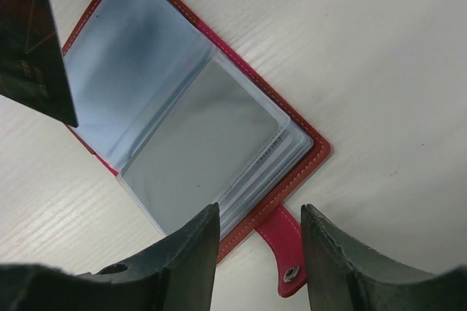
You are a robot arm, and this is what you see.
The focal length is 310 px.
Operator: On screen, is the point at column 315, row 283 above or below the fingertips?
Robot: Below
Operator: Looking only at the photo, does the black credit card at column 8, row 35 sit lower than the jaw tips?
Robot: No
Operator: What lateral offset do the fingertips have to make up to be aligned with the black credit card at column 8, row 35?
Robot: Left 10.0 centimeters
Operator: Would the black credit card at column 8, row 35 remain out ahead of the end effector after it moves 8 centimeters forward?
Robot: No
